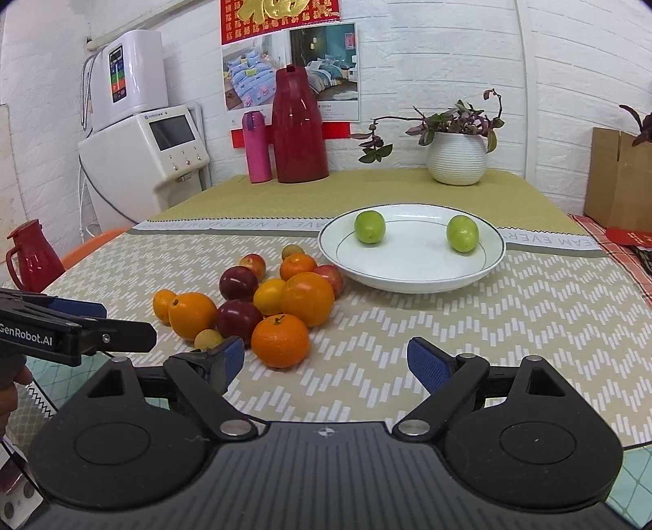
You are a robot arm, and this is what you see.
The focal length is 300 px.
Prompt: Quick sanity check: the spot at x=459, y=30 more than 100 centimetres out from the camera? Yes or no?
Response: No

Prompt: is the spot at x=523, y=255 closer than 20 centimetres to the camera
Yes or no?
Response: No

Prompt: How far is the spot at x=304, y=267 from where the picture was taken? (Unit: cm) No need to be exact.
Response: It's 29 centimetres away.

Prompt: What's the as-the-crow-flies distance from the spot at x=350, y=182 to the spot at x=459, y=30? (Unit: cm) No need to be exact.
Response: It's about 51 centimetres.

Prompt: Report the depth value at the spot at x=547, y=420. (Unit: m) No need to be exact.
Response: Estimated at 0.05 metres.

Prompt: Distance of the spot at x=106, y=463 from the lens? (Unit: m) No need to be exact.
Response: It's 0.04 metres away.

